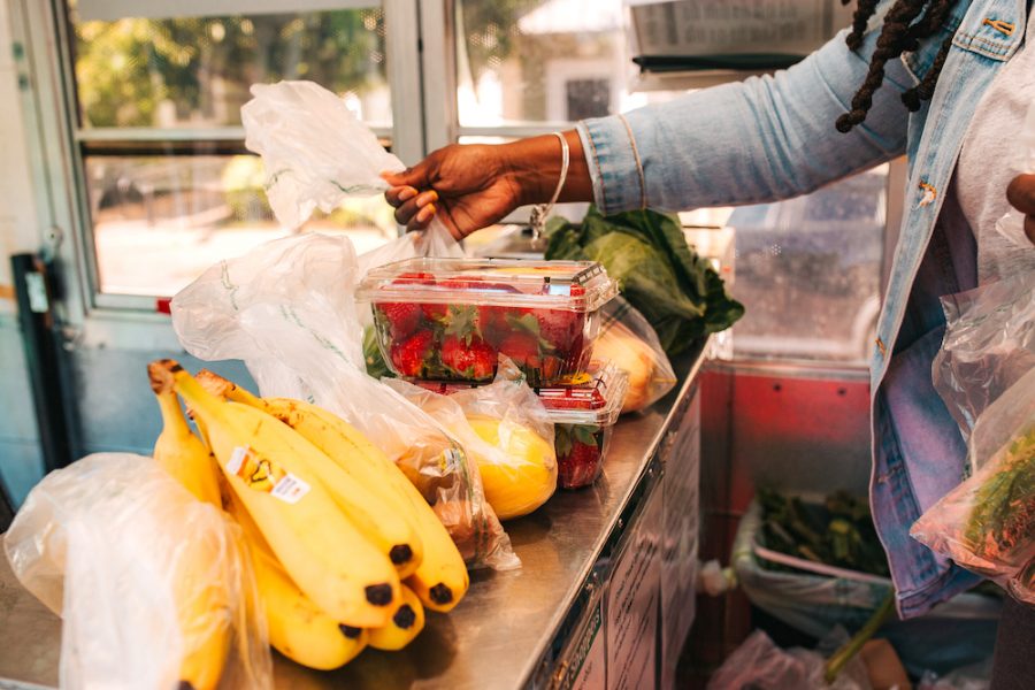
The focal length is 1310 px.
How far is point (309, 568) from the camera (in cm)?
69.7
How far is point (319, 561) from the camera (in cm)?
69.5
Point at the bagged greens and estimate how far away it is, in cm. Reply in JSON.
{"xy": [652, 270], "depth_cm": 118.4}
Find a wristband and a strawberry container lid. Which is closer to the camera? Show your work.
Wristband: at (549, 206), depth ≈ 114.7 cm
Strawberry container lid: at (492, 282), depth ≈ 93.1 cm
Depths: 93.1 < 114.7
Closer to the camera: strawberry container lid
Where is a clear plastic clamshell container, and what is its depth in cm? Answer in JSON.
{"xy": [485, 316], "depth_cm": 91.4}
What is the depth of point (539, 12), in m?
1.679
